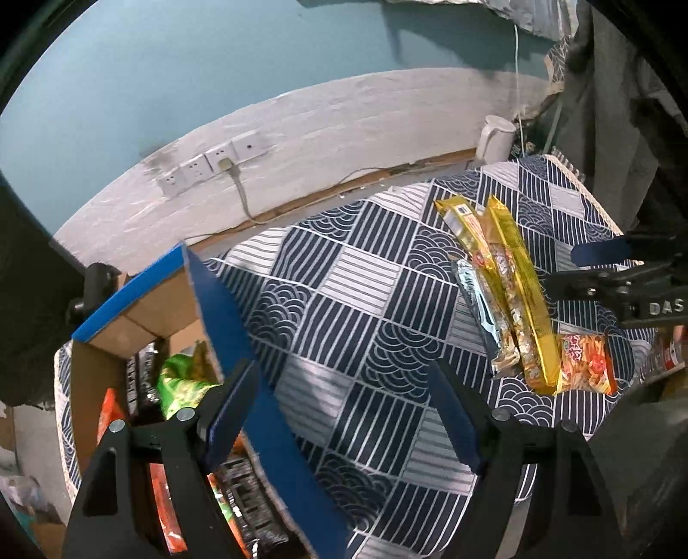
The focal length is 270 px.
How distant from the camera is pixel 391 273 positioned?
0.301 m

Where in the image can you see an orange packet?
(110,413)

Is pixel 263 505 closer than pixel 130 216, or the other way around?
pixel 263 505

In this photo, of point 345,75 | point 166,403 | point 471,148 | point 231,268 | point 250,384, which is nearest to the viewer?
point 250,384

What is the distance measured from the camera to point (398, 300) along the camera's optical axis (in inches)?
11.21

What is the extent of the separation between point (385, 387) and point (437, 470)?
97 mm

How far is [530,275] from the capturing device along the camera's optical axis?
0.219 m

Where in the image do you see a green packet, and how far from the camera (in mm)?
[181,383], 190 mm

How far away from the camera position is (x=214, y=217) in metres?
0.799

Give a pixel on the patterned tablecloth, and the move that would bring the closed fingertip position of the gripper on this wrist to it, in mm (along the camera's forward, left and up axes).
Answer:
[344,301], offset (151, -3, 22)

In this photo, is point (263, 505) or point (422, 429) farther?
point (422, 429)

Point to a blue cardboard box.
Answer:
(241, 344)

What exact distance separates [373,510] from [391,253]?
28.1cm

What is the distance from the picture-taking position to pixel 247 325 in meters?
0.295

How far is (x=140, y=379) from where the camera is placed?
0.242 meters

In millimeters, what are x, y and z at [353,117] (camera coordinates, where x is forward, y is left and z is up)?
(680, -33, 525)

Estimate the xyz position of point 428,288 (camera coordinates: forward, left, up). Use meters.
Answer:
(0.292, -0.099, 0.001)

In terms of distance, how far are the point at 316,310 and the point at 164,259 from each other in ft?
0.551

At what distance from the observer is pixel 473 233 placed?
288 mm

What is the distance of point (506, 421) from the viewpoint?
0.214 ft

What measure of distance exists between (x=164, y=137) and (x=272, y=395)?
2.336ft
